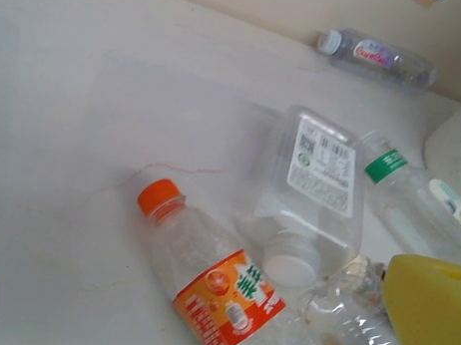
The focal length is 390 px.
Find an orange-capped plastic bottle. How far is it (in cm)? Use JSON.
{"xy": [222, 294], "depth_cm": 21.9}
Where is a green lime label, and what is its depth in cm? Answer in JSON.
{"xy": [390, 161], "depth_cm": 38.7}
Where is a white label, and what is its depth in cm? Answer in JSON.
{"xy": [323, 163], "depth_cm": 33.7}
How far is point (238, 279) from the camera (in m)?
0.225
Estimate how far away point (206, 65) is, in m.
0.453
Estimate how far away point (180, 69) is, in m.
0.430
